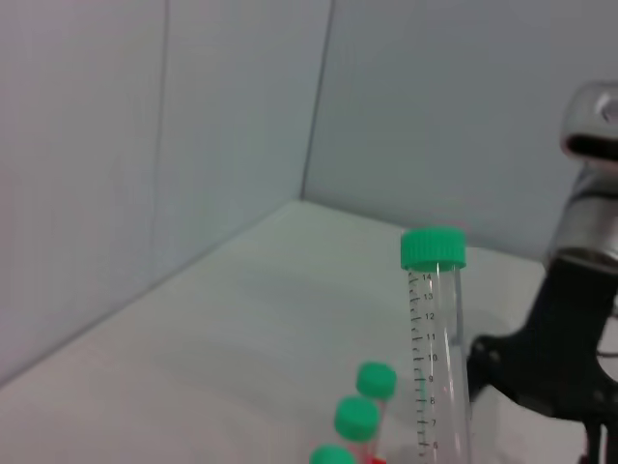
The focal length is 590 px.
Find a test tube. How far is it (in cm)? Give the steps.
Position in the image: (357, 418)
Edges: (335, 425), (375, 432)
Apparent size = sqrt((375 - 335)**2 + (432 - 425)**2) = 41 px
Actual size ~ 1.9 cm
Distance from the camera = focal length * actual size / apparent size = 590 * 1.9 / 41 = 27.3 cm
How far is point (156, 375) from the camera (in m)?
0.461
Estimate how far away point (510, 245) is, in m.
0.815
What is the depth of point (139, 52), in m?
0.454
